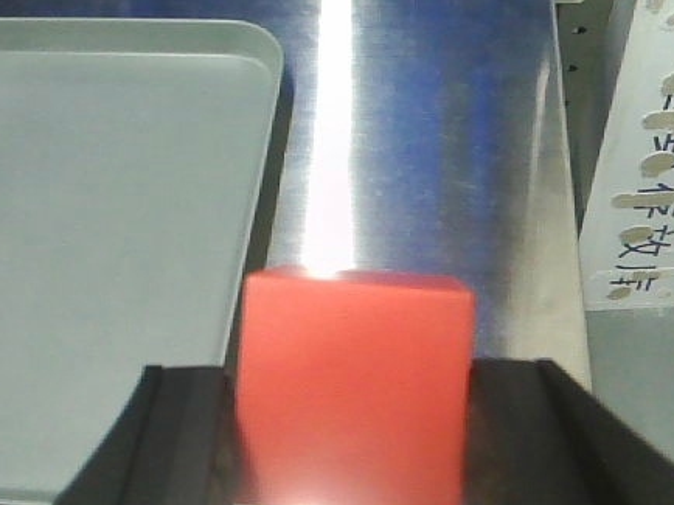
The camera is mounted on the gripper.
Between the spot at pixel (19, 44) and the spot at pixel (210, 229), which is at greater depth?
The spot at pixel (19, 44)
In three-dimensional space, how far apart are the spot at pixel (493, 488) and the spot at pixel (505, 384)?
0.016 m
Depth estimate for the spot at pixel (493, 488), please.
0.091 m
